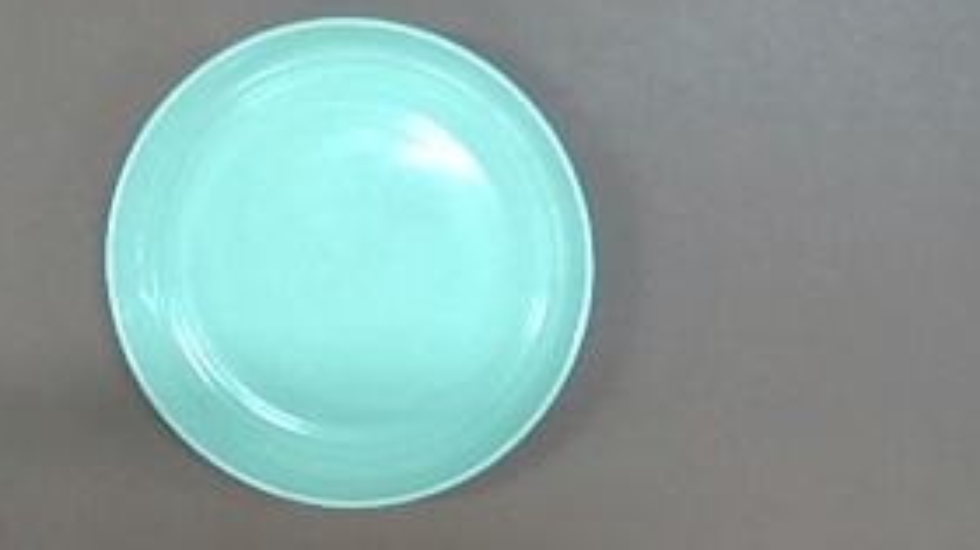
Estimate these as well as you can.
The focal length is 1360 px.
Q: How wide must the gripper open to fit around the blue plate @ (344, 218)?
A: It's about 0.198 metres across.
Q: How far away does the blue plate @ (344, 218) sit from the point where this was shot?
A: That's 0.567 metres.
